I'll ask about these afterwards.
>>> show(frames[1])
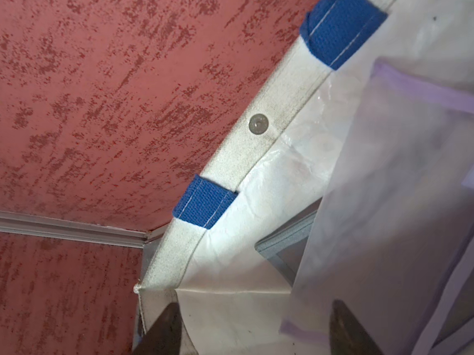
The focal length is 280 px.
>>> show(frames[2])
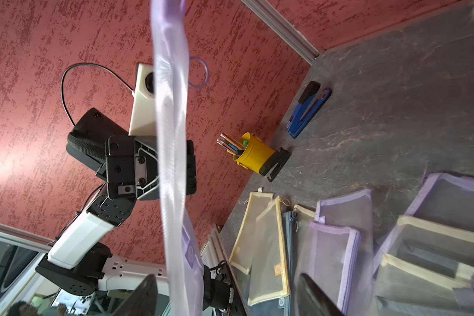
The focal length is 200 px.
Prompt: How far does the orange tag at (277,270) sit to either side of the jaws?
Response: Right 110 millimetres.

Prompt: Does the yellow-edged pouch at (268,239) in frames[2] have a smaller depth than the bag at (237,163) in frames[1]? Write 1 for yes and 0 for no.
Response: 0

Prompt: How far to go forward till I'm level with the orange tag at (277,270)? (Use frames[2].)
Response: 229 millimetres.

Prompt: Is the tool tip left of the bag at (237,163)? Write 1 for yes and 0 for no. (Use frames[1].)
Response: 0

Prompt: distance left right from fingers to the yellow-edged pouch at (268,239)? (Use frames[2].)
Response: Right 107 millimetres.

